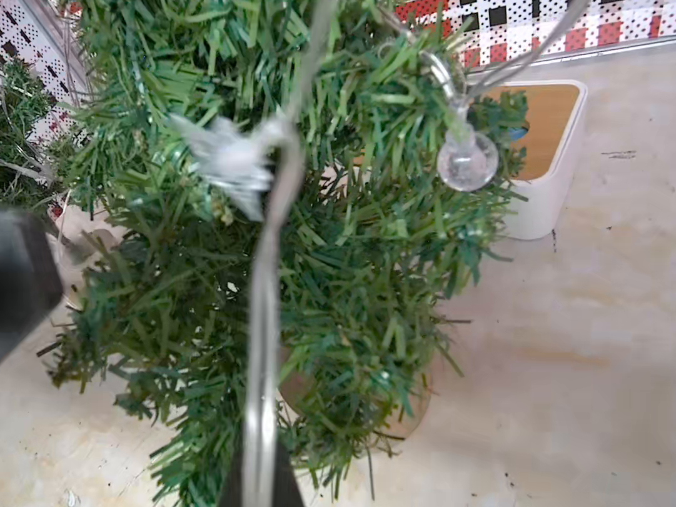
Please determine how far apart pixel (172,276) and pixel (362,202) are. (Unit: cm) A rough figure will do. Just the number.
7
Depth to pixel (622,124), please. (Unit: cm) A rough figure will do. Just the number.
44
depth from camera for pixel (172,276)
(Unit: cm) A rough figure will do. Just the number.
13
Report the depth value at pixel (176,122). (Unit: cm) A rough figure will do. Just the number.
13
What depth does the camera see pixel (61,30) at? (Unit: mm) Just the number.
708
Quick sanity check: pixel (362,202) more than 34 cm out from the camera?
no
